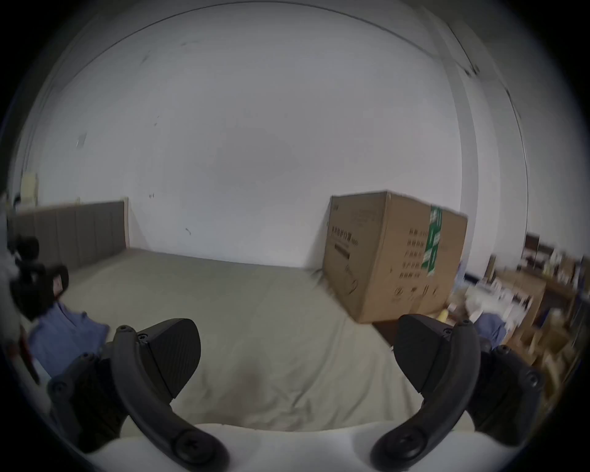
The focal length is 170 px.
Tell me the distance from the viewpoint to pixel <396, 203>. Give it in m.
Roughly 0.504 meters.
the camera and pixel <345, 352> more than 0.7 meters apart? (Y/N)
N.
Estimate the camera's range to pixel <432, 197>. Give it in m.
Pixel <432, 197> sits about 1.170 meters away.
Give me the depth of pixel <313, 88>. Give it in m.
I'd estimate 0.932 meters.
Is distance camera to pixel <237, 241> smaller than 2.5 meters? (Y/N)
Y.
